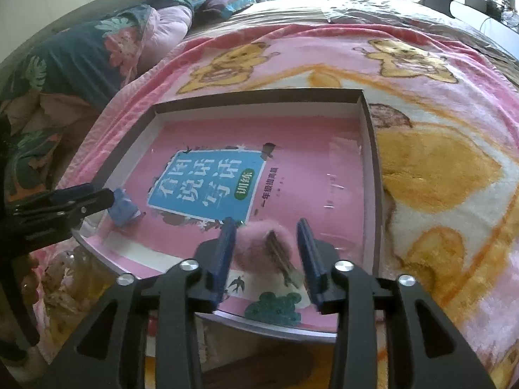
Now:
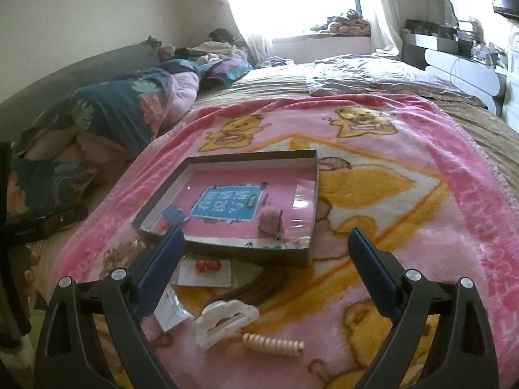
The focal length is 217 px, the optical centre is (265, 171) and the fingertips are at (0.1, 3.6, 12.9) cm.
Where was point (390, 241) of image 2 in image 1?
[481, 278]
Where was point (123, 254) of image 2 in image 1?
[56, 281]
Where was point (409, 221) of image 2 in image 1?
[501, 239]
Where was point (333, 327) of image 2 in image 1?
out of view
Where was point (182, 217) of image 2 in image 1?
[132, 211]
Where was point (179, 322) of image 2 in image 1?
out of view
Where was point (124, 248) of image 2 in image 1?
[56, 269]
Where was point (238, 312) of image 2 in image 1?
out of view
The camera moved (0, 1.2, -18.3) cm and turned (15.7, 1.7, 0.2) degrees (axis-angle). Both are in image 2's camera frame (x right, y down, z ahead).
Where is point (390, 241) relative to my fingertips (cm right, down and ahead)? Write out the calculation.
Same point in image 1: (481, 278)
Lens distortion: too large to triangulate
Depth: about 25.0 cm
Right of the camera: about 16.9 cm
Down from the camera: about 9.6 cm
Offset = (right, down, depth) - fingertips = (16.9, 9.6, 25.0) - (0.1, 3.6, 12.9) = (16.8, 6.0, 12.1) cm
Between the fingers? no
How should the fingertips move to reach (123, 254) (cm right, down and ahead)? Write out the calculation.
Same point in image 1: (56, 281)
Lens distortion: too large to triangulate
Depth: about 25.9 cm
Right of the camera: about -21.6 cm
Down from the camera: about 12.7 cm
Offset = (right, down, depth) - fingertips = (-21.6, 12.7, 25.9) - (0.1, 3.6, 12.9) = (-21.7, 9.1, 13.0) cm
Between the fingers? no
